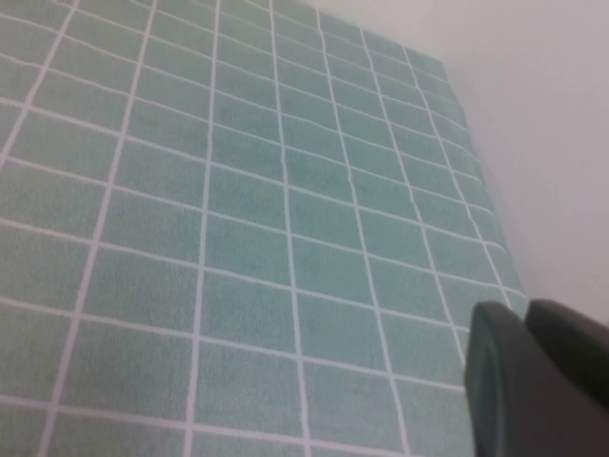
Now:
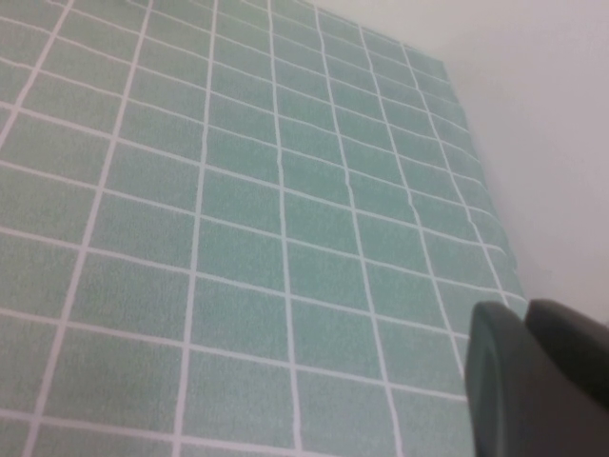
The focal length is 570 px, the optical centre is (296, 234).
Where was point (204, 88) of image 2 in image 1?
[208, 86]
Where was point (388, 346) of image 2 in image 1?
[392, 338]
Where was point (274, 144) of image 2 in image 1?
[278, 141]
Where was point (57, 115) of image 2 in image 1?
[66, 113]
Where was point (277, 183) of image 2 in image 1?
[281, 180]
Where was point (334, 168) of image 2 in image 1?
[337, 165]
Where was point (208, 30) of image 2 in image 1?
[211, 30]
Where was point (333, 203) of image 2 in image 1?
[336, 199]
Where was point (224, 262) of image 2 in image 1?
[231, 256]
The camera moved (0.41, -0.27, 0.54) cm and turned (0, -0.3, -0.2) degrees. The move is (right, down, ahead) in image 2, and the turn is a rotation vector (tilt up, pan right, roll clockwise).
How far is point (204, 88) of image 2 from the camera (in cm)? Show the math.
In image 1: (208, 86)
Lens distortion: small
Without the rotation = (208, 86) rotated by (0, 0.3, 0.2) degrees = (212, 86)
Shift in x = 212 - 204 = 8 px, too small to triangulate
Depth by eye ~ 38.0 cm
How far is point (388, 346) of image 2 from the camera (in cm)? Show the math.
In image 1: (392, 338)
Lens distortion: small
Without the rotation = (392, 338) rotated by (0, 0.3, 0.2) degrees = (395, 338)
Shift in y = 338 - 346 = -8 px, too small to triangulate
Depth by eye ~ 29.6 cm
